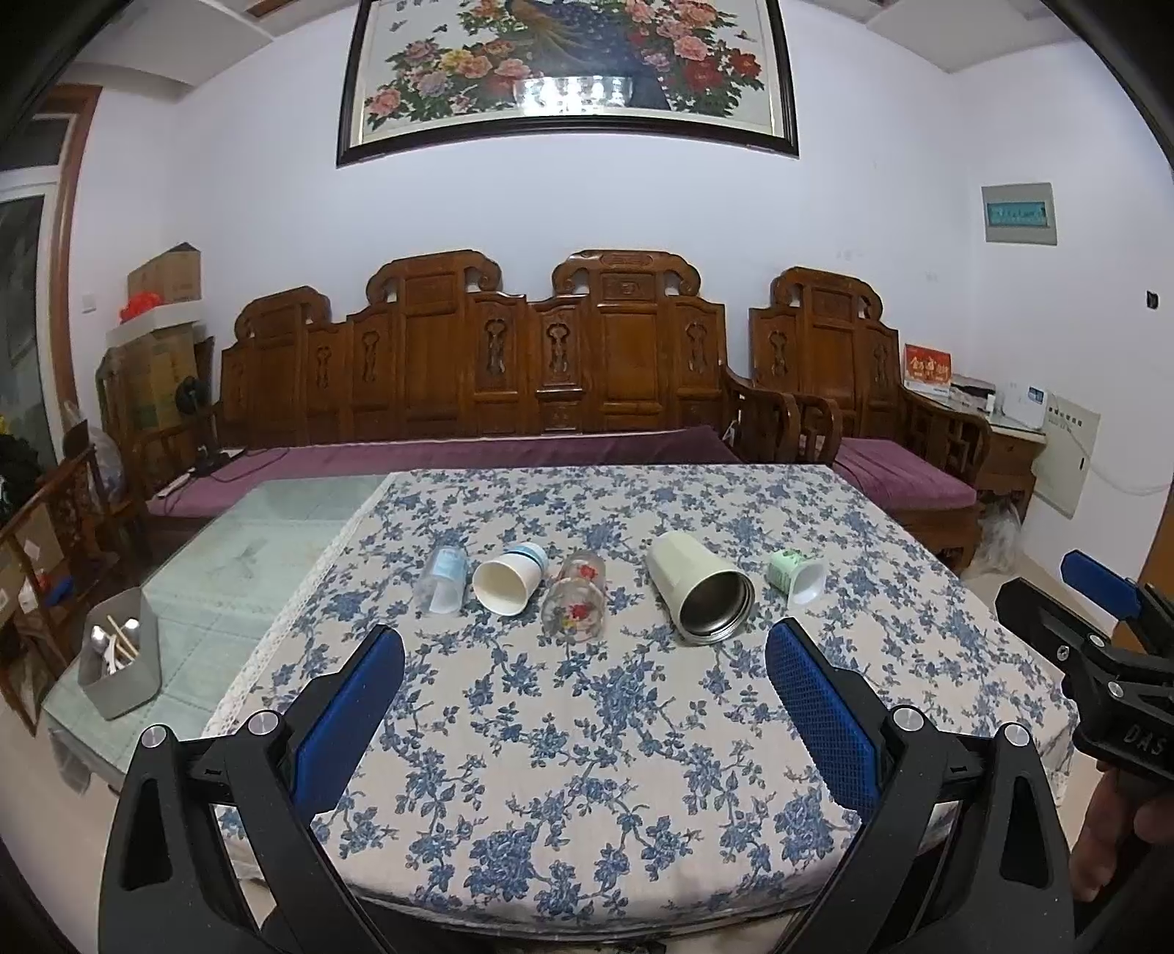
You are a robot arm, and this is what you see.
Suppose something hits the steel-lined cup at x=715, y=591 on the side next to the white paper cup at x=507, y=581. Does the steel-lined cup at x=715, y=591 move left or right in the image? right
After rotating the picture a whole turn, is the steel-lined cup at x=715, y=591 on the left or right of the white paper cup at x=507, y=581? right
